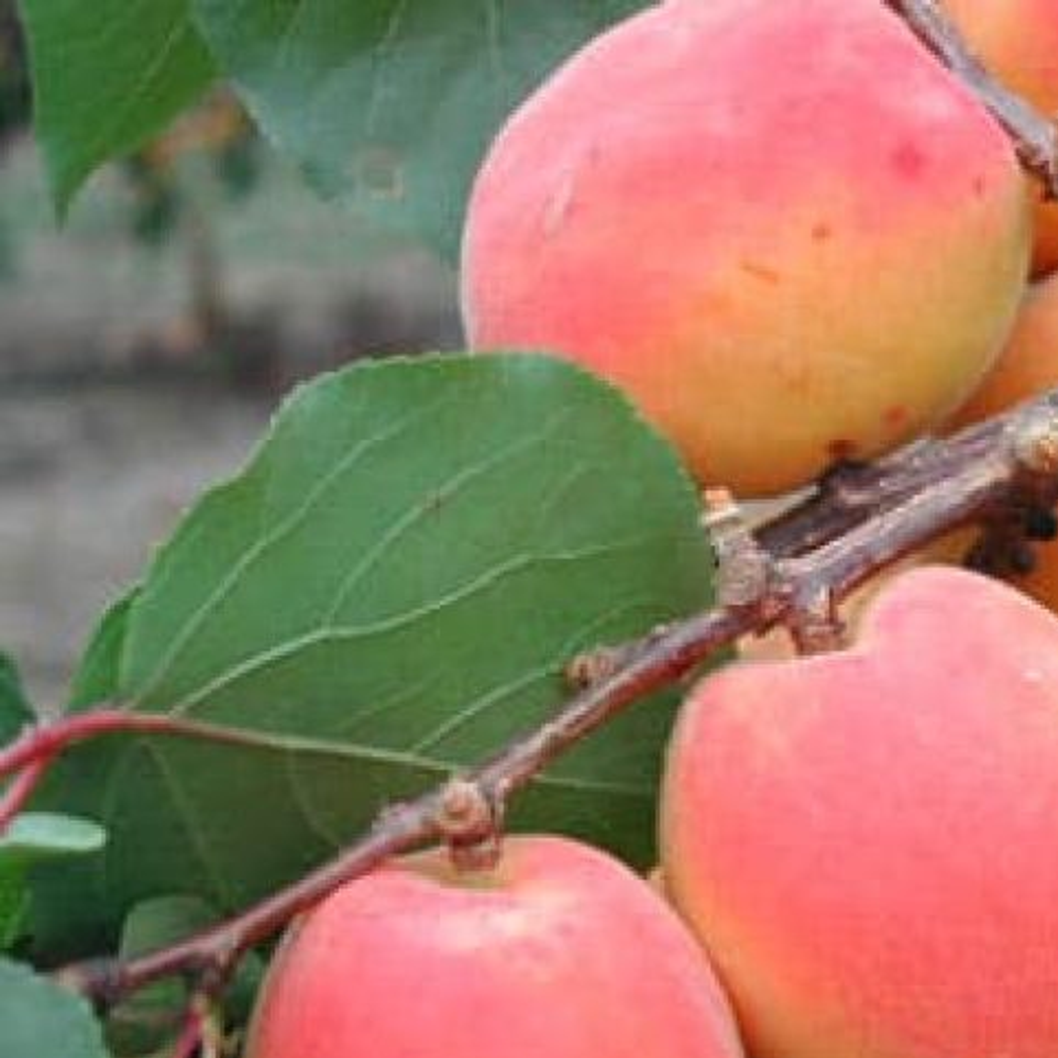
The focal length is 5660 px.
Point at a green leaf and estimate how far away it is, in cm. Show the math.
Pixel: (386, 625)
Endpoints: (36, 889), (649, 434)
Size in pixels = √((649 − 36)² + (889 − 434)²) = 763 px
True size ≈ 6.5 cm
Depth = focal length × true size ÷ size in pixels = 5660 × 6.5 ÷ 763 = 48.2 cm
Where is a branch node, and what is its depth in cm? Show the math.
Pixel: (735, 555)
Endpoints: (715, 487), (753, 608)
Size in pixels = √((753 − 715)² + (608 − 487)²) = 127 px
True size ≈ 1.1 cm
Depth = focal length × true size ÷ size in pixels = 5660 × 1.1 ÷ 127 = 49.0 cm
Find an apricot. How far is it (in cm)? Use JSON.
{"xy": [940, 885], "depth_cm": 46.3}
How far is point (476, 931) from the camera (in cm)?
45.0
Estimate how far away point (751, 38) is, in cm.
51.1
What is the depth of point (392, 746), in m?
0.48
